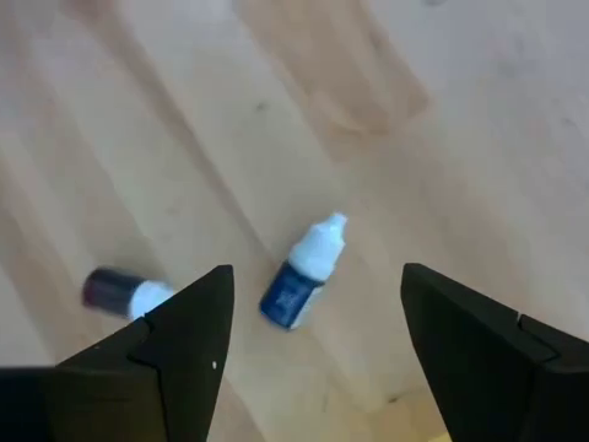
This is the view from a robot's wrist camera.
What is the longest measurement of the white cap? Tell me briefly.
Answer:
Probably 2.7cm.
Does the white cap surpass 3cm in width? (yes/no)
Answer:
No.
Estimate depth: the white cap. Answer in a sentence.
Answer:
I'd say 14.9cm.
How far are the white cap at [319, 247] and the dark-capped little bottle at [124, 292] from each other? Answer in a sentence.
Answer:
They're about 8.6cm apart.
